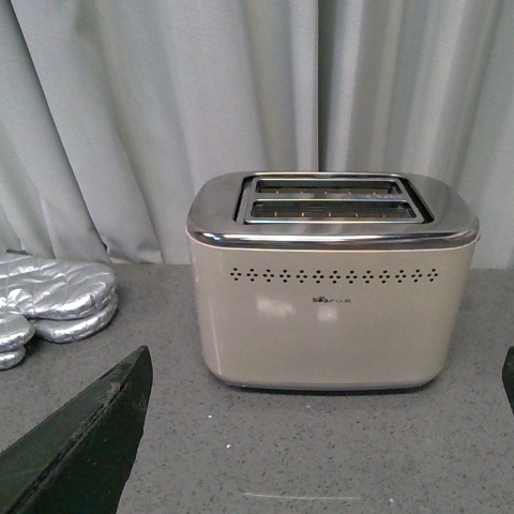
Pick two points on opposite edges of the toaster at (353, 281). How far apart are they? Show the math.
Actual size ≈ 23.0 cm
Edge pixels: (194, 281), (465, 281)
Size in pixels = 465 − 194 = 271 px
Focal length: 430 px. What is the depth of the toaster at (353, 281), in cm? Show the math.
Distance = focal length × actual size ÷ size in pixels = 430 × 23.0 ÷ 271 = 36.5 cm
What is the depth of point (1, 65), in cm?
49.0
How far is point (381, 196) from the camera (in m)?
0.406
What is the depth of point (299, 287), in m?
0.349
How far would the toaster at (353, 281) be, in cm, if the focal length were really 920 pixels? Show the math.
Distance = focal length × actual size ÷ size in pixels = 920 × 23.0 ÷ 271 = 78.1 cm
